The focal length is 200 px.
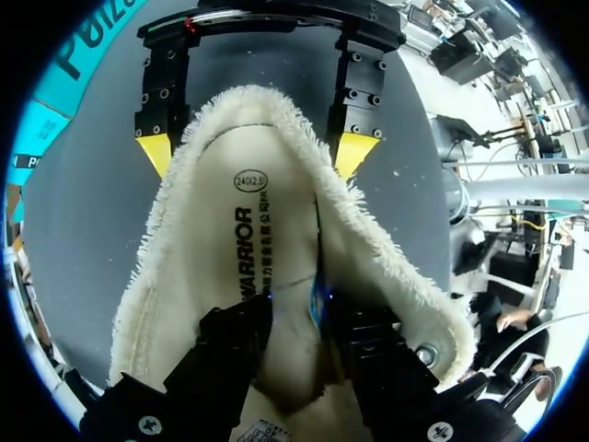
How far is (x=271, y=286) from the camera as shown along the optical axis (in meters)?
0.10

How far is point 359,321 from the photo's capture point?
7.2 centimetres

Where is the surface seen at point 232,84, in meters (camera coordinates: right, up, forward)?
(-0.048, 0.102, 0.106)

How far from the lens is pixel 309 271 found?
103mm

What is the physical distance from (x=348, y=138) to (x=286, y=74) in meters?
0.09

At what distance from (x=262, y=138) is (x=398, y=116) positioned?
12.2cm

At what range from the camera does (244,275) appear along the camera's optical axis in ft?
0.33

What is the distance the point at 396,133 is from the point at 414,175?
3.7 centimetres

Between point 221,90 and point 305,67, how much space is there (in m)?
0.07

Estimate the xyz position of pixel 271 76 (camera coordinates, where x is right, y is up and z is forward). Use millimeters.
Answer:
(-20, 110, 112)

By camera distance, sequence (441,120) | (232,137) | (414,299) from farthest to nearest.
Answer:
(441,120) > (232,137) > (414,299)

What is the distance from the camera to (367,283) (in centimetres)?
8.1

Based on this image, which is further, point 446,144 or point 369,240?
point 446,144

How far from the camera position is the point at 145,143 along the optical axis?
2.44 inches

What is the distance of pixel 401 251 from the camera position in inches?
5.38

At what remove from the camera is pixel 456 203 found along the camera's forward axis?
65.9 centimetres

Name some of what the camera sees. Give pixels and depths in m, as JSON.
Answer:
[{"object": "printed insole", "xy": [249, 230], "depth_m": 0.099}]

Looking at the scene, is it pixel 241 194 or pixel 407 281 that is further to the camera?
pixel 241 194
